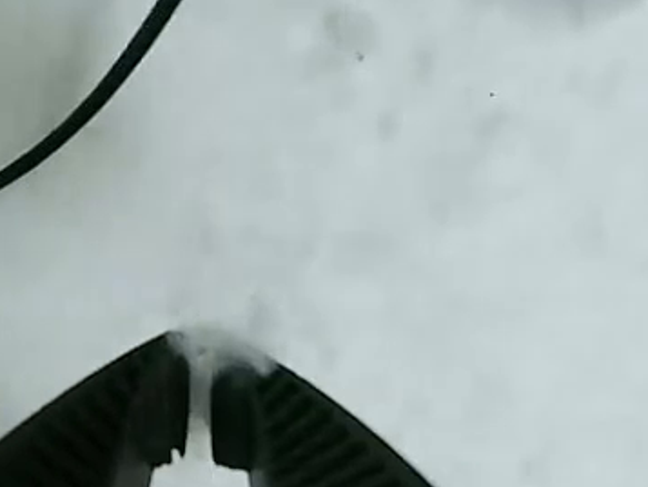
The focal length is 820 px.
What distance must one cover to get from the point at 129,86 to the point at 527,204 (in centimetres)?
10.2

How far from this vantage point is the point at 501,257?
0.680ft

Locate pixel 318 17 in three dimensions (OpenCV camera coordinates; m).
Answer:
(-0.001, -0.055, 0.200)

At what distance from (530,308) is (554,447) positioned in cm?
3.6

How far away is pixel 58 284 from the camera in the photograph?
19.8cm

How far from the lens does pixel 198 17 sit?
198 millimetres

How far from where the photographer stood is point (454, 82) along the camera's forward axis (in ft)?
0.668

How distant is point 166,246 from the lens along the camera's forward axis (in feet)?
0.657

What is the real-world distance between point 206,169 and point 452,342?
75 mm

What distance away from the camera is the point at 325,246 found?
20.3 cm

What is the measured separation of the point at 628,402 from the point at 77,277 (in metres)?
0.141

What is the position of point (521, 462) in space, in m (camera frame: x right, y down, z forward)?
(0.049, 0.055, 0.211)

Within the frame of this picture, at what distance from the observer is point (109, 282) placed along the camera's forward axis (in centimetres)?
19.9

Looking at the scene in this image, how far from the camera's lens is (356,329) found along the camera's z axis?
20.5 cm

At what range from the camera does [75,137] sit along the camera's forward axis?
0.197 meters

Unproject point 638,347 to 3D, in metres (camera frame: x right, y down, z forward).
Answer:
(0.077, 0.026, 0.211)

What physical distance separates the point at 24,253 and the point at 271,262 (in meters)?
0.061

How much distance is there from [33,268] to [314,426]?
10.9cm
